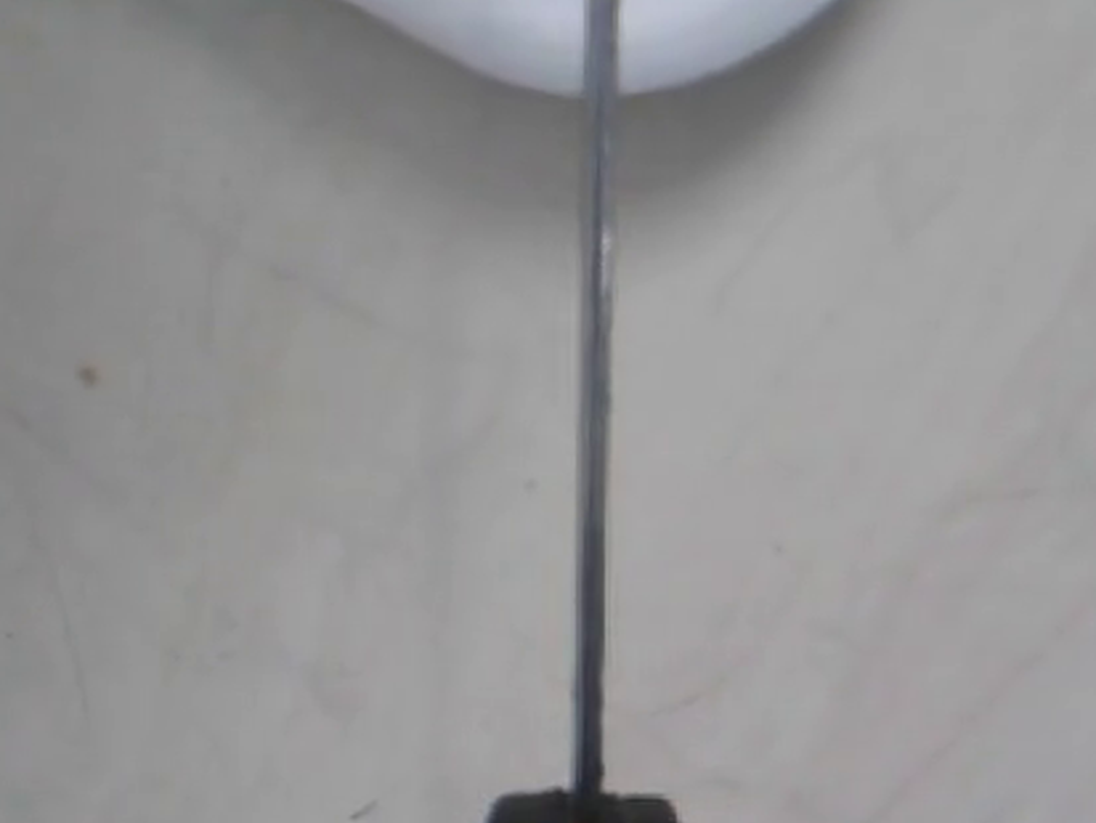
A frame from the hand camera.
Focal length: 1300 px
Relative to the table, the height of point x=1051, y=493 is 0.0 centimetres.
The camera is 13.3 centimetres above the table.
